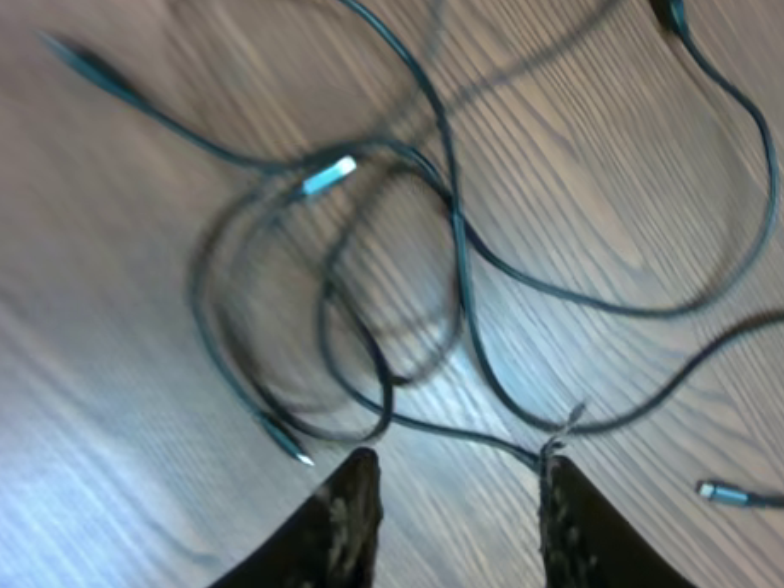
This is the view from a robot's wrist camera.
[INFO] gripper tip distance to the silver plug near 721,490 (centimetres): 30.3
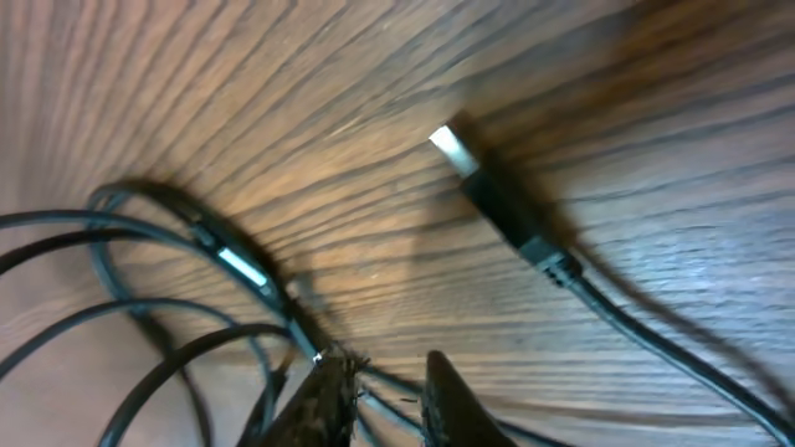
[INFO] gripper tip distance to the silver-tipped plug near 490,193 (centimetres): 4.8
